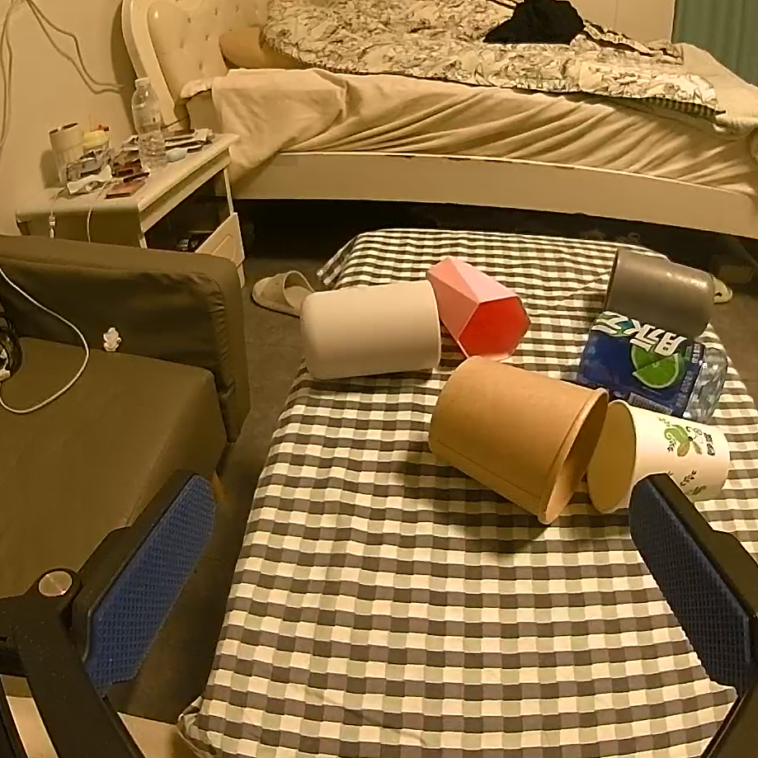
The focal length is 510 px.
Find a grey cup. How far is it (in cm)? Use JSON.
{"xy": [660, 285], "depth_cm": 42.6}
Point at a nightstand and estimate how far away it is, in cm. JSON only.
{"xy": [143, 197], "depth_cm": 86.0}
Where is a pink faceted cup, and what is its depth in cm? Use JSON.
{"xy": [481, 308], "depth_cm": 39.1}
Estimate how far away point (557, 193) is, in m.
1.300
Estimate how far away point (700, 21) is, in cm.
211.4
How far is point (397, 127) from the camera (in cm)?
126.1
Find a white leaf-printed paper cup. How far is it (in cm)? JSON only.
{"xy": [666, 453], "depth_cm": 27.0}
